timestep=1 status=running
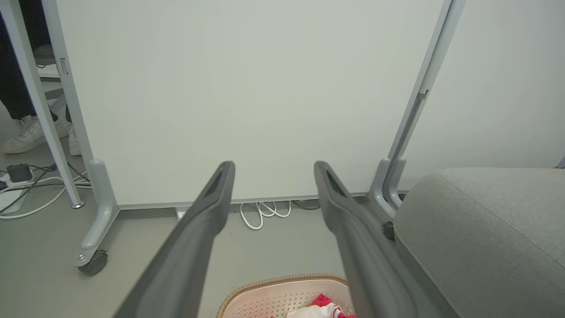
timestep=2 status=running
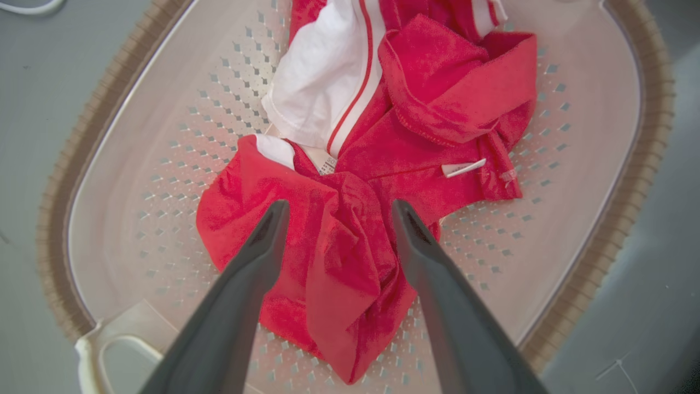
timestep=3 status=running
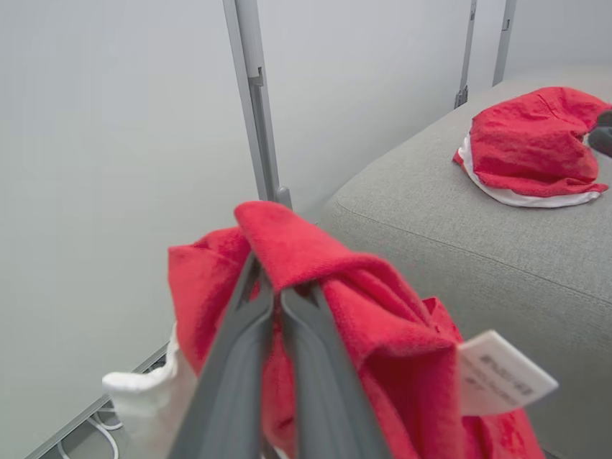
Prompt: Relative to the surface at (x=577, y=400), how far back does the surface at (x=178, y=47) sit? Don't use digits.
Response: sixteen centimetres

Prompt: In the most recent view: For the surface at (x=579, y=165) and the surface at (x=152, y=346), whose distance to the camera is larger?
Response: the surface at (x=152, y=346)

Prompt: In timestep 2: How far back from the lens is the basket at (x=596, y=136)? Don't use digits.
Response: thirteen centimetres

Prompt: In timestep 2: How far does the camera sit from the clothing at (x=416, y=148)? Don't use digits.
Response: nineteen centimetres

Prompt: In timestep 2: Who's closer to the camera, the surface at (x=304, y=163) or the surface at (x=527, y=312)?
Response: the surface at (x=527, y=312)

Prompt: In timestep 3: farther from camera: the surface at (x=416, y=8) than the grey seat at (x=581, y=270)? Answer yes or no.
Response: yes

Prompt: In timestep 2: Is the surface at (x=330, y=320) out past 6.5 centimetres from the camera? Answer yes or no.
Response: yes

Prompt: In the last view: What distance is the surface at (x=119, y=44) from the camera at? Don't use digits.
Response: forty-five centimetres

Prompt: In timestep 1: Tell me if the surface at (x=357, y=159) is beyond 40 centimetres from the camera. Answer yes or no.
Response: yes

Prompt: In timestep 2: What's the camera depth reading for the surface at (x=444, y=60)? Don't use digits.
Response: sixteen centimetres

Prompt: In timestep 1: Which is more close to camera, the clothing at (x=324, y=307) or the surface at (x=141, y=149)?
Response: the clothing at (x=324, y=307)

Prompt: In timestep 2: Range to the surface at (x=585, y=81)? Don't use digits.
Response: fourteen centimetres

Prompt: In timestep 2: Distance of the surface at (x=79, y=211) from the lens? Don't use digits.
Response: fourteen centimetres

